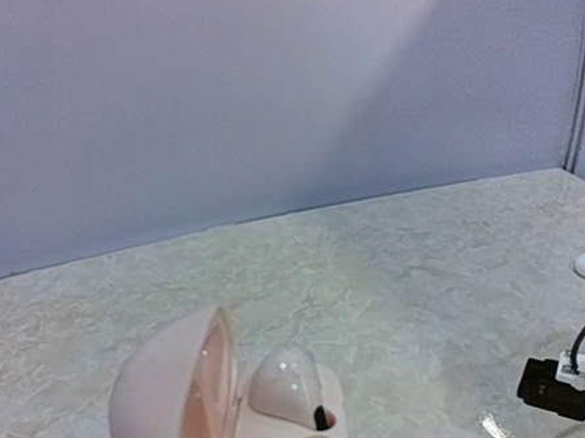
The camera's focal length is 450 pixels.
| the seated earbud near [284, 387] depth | 8.0 centimetres. |
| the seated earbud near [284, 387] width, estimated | 1.3 centimetres. |
